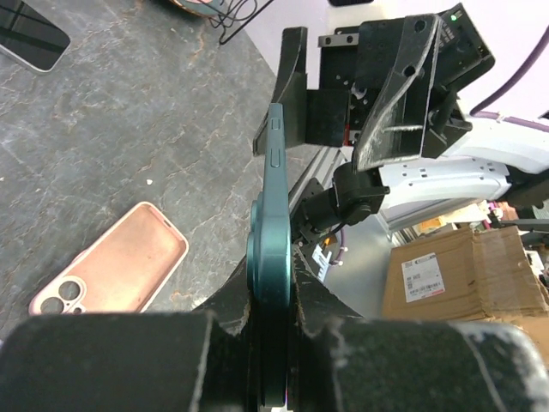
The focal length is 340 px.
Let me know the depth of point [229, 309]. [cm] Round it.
approximately 8 centimetres

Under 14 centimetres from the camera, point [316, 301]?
yes

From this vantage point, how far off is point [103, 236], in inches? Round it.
approximately 12 inches

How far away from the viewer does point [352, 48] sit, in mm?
approximately 286 millimetres

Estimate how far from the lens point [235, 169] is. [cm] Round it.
approximately 51 centimetres

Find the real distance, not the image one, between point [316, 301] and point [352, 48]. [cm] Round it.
approximately 26 centimetres

